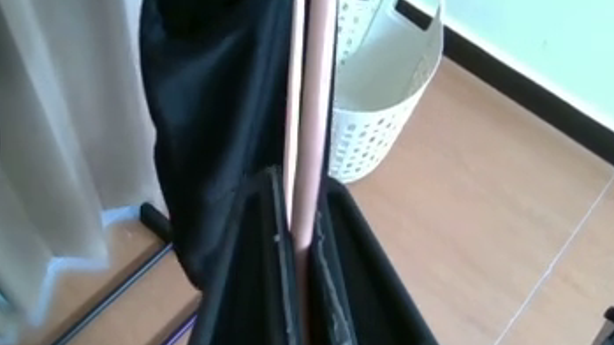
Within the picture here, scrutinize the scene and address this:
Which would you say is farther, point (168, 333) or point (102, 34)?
point (168, 333)

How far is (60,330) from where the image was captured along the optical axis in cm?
113.2

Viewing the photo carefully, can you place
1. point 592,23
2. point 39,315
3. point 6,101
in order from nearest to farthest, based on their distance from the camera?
1. point 6,101
2. point 39,315
3. point 592,23

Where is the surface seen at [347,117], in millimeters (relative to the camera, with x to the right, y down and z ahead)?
(77, -110, 1177)

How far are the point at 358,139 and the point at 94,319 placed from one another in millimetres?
684

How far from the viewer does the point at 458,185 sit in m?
1.521

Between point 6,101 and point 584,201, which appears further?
point 584,201

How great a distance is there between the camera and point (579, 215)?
152.4 cm

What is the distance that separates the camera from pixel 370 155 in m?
1.375

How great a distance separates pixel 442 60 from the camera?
1756mm

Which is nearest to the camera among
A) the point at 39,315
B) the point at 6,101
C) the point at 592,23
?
the point at 6,101

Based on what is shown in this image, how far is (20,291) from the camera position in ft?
3.442

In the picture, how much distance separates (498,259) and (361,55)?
617 millimetres

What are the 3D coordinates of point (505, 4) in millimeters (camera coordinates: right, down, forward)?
(505, -430, 1566)

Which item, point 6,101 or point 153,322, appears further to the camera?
point 153,322

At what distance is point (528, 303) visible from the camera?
4.472 feet

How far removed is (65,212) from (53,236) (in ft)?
0.307

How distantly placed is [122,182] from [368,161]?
574 millimetres

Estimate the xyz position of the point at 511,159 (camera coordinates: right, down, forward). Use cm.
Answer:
(53.7, -3.3, 159.4)

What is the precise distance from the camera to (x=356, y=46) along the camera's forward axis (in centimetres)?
153.1

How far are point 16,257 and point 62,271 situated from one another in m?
0.199

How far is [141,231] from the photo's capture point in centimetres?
129.0

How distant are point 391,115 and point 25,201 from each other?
0.742 meters
